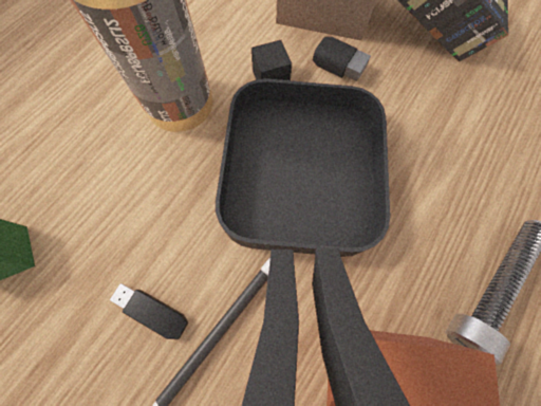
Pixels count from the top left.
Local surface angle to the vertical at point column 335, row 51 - 88 deg
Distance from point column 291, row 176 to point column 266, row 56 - 0.100 m
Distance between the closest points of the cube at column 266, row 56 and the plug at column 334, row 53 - 0.027 m
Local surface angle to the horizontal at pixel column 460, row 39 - 90 deg
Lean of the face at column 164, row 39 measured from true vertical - 0 deg
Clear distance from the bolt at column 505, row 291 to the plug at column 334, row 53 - 0.167 m
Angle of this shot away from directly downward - 18 deg
